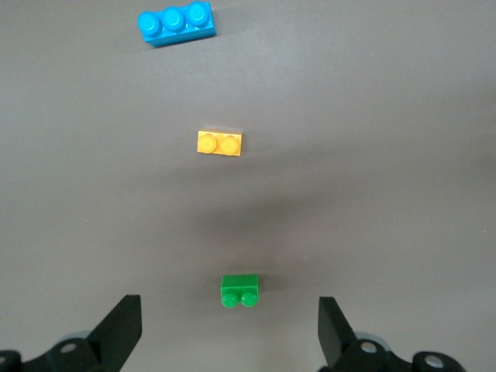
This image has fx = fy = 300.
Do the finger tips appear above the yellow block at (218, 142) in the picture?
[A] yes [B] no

[B]

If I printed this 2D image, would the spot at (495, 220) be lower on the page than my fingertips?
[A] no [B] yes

[A]

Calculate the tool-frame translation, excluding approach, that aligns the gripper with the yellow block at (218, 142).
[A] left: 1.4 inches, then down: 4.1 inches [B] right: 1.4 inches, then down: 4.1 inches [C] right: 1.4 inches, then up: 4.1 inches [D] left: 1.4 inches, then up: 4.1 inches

[D]

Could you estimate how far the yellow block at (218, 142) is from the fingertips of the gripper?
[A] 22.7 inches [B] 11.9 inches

[B]

